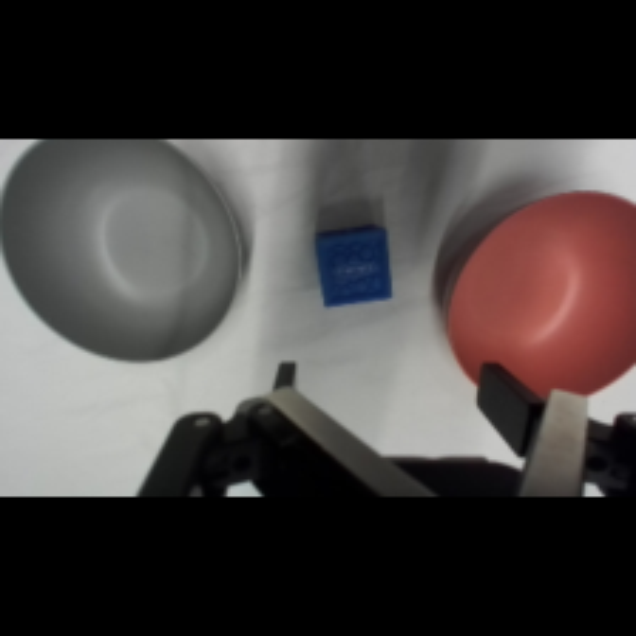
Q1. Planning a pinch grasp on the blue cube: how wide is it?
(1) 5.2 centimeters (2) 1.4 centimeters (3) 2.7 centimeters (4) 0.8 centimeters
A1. (1) 5.2 centimeters

